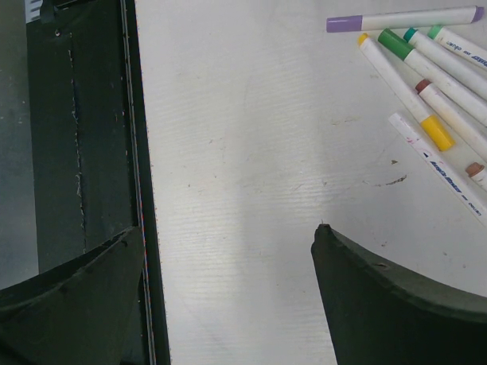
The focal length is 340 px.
**If I push the purple-capped marker seen at (x=462, y=15) from its left side, will it move away from the centre or toward the centre of the photo?**
Away from the centre.

**Scanning upward from the bottom edge of the image, which of the purple-capped marker seen at (x=462, y=15) or the yellow cap seen at (x=432, y=126) do you hit last?**
The purple-capped marker.

**To tow the yellow cap seen at (x=432, y=126) further from the centre of the photo, which side of it should the rope be tied to, right or left?**
Right.

